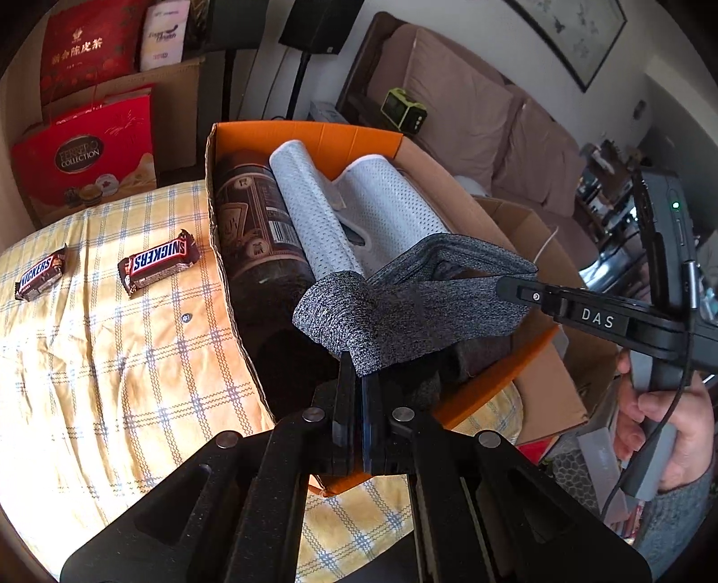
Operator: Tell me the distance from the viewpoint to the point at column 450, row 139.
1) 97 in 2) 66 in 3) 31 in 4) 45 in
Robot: 3)
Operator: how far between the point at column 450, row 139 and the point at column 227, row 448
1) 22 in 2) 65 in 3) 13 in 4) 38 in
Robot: 4)
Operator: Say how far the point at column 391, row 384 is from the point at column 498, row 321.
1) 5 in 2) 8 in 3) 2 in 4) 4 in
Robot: 1)
